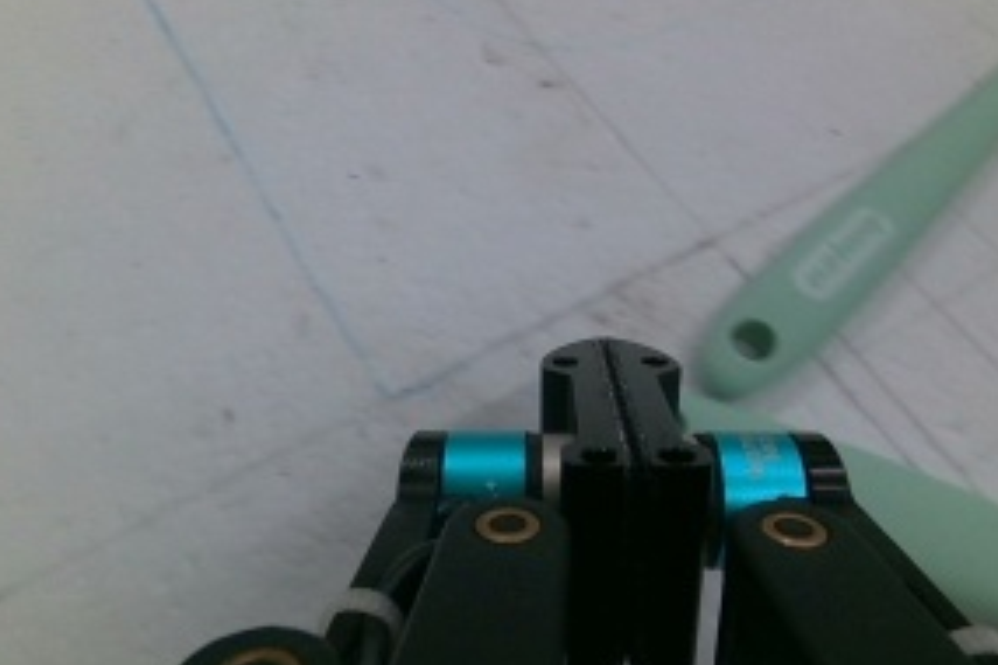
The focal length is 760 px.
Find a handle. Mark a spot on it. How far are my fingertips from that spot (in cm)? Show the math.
Where the fingertips would meet: at (593, 419), depth ~ 11.4 cm
Handle: at (800, 299), depth ~ 12.3 cm
Ahead = object depth - fingertip depth = 12.3 - 11.4 = 0.9 cm
Right of the fingertips ~ 3.4 cm
Down from the fingertips ~ -1.9 cm
Straight-line distance = sqrt(ahead**2 + right**2 + down**2) = sqrt(0.9**2 + 3.4**2 + (-1.9)**2) = 4.0 cm
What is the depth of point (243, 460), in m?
0.111
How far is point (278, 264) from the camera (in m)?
0.128
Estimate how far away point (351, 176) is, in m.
0.138
